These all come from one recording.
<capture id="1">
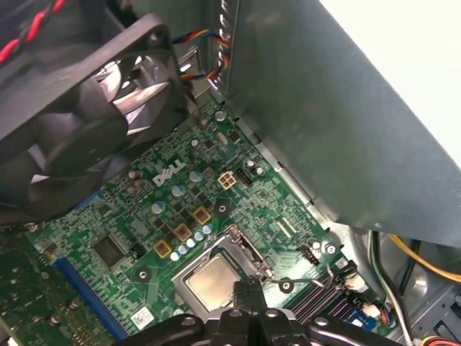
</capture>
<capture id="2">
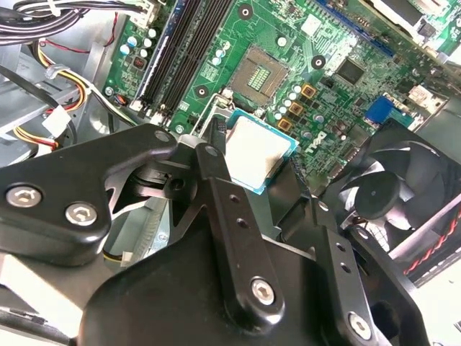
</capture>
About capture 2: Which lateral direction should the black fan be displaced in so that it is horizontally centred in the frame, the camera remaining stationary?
left
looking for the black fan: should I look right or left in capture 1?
left
